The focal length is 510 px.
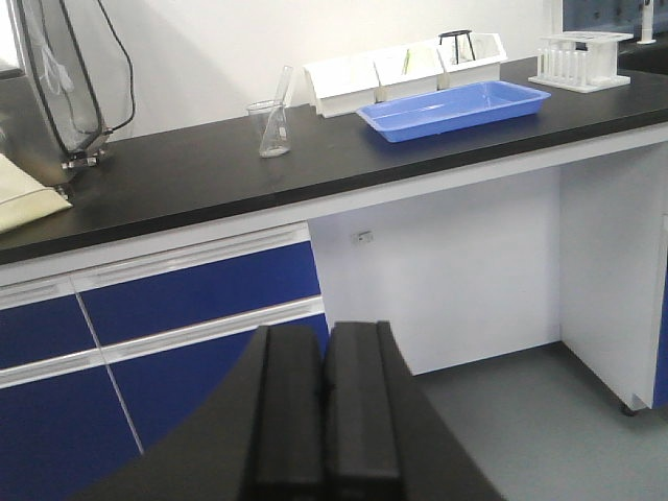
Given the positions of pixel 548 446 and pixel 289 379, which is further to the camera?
pixel 548 446

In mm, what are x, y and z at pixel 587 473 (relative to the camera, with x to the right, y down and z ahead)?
(561, 515, 1109)

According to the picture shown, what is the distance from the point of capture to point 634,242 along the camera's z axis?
1073 mm

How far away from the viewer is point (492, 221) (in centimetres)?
131.3

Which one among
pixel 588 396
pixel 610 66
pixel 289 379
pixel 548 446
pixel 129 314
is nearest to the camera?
pixel 289 379

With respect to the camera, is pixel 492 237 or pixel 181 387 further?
pixel 492 237

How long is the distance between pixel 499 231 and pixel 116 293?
92.8 centimetres

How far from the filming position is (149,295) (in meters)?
0.868

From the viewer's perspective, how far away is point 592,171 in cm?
115.3

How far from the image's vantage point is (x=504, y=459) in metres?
1.172

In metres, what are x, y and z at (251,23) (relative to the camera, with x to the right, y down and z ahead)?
(-0.199, -0.567, 1.400)

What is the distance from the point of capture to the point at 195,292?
0.878 m

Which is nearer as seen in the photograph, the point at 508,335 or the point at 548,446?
the point at 548,446

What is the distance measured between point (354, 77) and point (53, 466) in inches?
43.52

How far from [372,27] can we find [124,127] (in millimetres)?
750

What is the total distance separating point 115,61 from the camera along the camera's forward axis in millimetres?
1387

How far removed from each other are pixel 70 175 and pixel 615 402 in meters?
1.336

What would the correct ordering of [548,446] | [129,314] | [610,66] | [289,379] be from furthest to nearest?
[548,446], [610,66], [129,314], [289,379]

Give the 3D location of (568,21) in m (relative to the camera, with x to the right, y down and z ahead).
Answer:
(0.694, -0.601, 1.474)

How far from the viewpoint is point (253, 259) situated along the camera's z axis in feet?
2.863

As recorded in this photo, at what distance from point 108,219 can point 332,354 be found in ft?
2.665

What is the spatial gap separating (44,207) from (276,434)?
0.940 m

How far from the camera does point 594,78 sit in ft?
3.438
